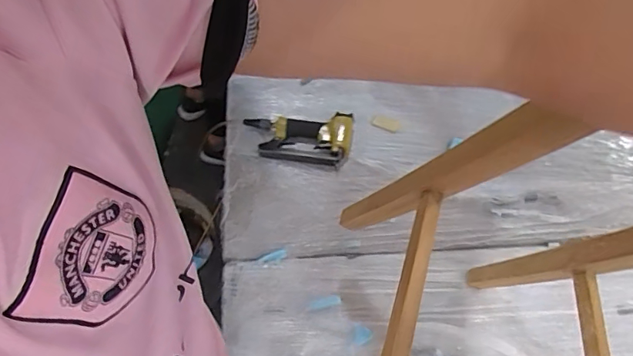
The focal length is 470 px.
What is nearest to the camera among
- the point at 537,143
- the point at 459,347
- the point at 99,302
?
the point at 99,302

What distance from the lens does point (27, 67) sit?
7.22 inches

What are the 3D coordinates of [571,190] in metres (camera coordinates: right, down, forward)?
(0.542, 0.027, 1.003)

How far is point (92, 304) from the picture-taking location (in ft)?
0.764

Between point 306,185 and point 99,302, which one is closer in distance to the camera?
point 99,302

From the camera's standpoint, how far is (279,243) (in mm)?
920

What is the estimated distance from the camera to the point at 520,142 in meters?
0.497

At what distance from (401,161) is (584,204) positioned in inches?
15.31

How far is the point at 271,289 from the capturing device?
2.867ft

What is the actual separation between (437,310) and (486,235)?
0.654 feet

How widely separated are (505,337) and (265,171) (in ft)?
1.838

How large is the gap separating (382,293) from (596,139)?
64.9 centimetres

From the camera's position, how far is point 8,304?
0.196 m

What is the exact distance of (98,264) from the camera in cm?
22.9

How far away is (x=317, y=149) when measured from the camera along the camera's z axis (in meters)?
1.023

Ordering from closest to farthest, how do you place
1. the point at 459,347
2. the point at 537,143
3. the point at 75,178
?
the point at 75,178
the point at 537,143
the point at 459,347

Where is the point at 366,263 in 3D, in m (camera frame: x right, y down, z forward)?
(0.097, 0.165, 0.908)

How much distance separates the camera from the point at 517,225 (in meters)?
0.967

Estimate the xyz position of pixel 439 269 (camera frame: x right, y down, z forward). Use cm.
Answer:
(23.8, 17.7, 91.4)

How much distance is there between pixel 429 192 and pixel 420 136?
495mm

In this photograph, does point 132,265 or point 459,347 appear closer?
point 132,265

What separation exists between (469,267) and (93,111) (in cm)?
83.7

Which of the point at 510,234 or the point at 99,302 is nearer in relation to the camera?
the point at 99,302
